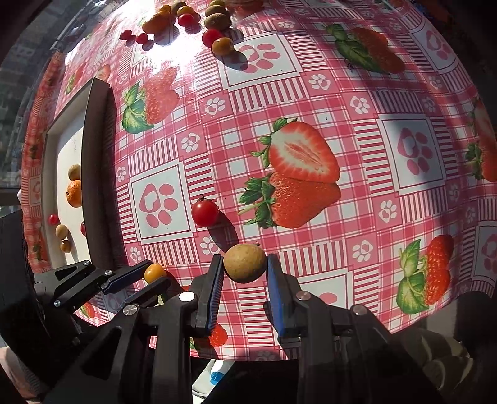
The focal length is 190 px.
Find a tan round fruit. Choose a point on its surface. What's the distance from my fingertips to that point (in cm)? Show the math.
Where the fingertips would meet: at (245, 264), depth ≈ 12.9 cm
Tan round fruit: at (244, 261), depth ≈ 10.7 cm
Forward = object depth − fingertip depth = 10.7 − 12.9 = -2.2 cm
Right of the fingertips ≈ -0.1 cm
Down from the fingertips ≈ -0.8 cm
Total distance = √(forward² + right² + down²) = √((-2.2)² + (-0.1)² + (-0.8)²) = 2.3 cm
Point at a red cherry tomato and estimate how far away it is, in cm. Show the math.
Position in the image: (204, 209)
Edge pixels: (193, 204), (215, 221)
Size in the image = √((215 − 193)² + (221 − 204)²) = 28 px
Actual size ≈ 2.2 cm
Distance = focal length × actual size ÷ size in the image = 190 × 2.2 ÷ 28 = 14.9 cm
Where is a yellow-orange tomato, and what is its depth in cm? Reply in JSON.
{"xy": [225, 49], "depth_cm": 13.3}
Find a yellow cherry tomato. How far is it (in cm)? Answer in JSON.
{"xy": [154, 271], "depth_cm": 15.7}
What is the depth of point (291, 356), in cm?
13.9
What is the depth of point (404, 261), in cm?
12.1
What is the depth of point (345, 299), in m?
0.136
